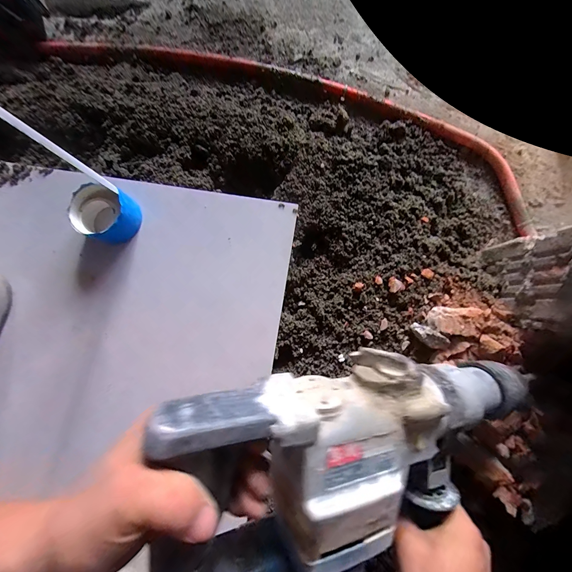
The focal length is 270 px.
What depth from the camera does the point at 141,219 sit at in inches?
15.39

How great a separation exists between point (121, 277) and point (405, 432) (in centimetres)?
39.8

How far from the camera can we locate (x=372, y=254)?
1.275 ft

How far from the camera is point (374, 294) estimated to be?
38.1cm

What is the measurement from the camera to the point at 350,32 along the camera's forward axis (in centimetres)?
48.9

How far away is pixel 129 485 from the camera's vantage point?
151mm

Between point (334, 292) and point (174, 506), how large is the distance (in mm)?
296

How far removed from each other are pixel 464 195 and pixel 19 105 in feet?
2.415

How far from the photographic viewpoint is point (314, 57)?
1.600ft

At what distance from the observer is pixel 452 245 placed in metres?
0.407

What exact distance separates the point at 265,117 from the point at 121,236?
0.283 meters

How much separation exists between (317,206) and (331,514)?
13.48 inches

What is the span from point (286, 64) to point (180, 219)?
1.221ft

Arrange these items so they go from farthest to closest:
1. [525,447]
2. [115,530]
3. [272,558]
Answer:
[525,447] > [272,558] > [115,530]

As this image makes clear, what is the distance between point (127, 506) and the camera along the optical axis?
146 mm

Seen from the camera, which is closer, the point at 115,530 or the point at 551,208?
the point at 115,530

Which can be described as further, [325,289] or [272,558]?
[325,289]

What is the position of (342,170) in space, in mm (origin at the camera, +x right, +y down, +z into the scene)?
(88, -178, 398)

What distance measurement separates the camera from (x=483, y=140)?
451 millimetres

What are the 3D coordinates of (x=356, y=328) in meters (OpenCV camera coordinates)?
(0.101, 0.059, 0.377)

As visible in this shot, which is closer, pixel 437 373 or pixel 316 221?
pixel 437 373

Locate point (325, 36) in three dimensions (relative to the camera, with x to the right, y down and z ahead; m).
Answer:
(0.077, -0.485, 0.493)

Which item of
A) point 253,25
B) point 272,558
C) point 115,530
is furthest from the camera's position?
point 253,25
